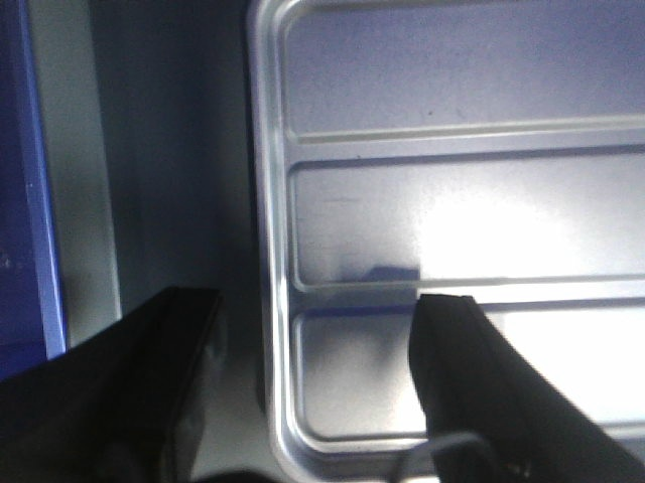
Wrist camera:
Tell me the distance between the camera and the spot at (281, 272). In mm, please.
Approximately 137 millimetres.
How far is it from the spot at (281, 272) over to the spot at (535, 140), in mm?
Approximately 73 millimetres.
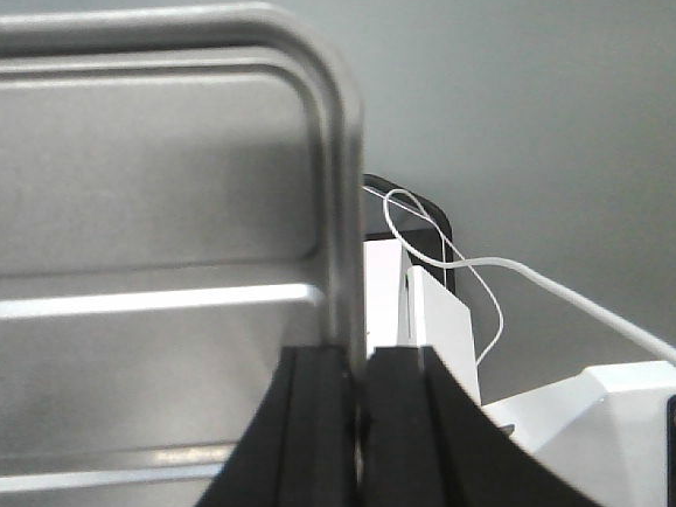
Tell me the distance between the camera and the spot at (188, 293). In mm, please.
Approximately 124 millimetres.
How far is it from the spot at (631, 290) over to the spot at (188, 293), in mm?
Approximately 1031 millimetres.
